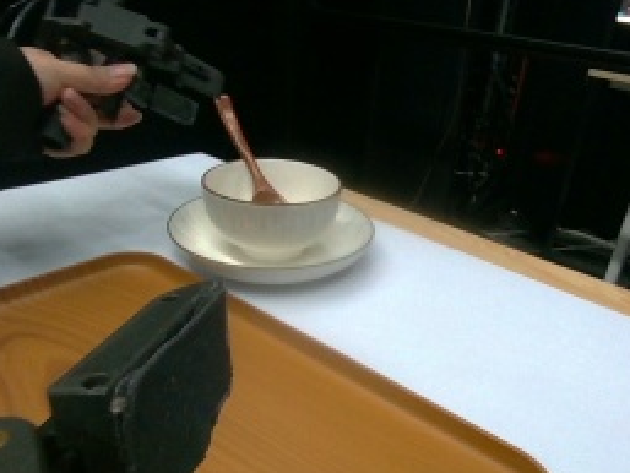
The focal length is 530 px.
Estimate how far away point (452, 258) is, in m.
0.525
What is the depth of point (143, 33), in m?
0.413
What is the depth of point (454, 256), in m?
0.534
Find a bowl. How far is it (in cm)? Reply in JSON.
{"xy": [270, 229], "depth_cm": 41.7}
